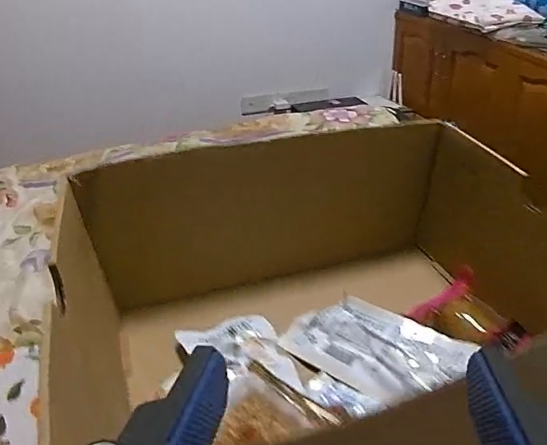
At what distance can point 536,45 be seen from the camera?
1483 mm

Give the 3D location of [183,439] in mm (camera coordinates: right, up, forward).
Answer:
(-18, -41, 88)

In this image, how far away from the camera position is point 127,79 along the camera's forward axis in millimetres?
1925

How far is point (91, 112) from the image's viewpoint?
1934 mm

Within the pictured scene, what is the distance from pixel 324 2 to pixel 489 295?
1970mm

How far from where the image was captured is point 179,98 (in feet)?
6.71

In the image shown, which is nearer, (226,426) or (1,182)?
(226,426)

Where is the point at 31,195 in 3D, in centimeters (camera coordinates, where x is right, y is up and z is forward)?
(-60.7, 6.7, 112.8)

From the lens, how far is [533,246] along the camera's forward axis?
30.8 cm

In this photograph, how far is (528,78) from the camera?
4.876ft

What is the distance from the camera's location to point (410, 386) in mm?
289

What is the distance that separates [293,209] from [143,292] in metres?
0.14

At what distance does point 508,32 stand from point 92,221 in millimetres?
1705

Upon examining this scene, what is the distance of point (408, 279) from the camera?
41.0 centimetres

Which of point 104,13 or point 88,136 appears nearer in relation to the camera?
point 104,13

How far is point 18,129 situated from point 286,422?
197.9 centimetres

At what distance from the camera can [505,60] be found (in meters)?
1.57

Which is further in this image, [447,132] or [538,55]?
[538,55]

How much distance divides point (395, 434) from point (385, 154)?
260mm

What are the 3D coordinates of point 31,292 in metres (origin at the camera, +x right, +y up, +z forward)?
(-0.452, -0.126, 0.832)

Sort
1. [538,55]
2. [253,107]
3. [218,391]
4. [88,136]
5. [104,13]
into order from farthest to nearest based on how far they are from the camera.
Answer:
[253,107]
[88,136]
[104,13]
[538,55]
[218,391]

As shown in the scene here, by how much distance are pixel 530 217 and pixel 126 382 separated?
303 millimetres

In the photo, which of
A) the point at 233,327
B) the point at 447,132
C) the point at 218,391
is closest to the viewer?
the point at 218,391
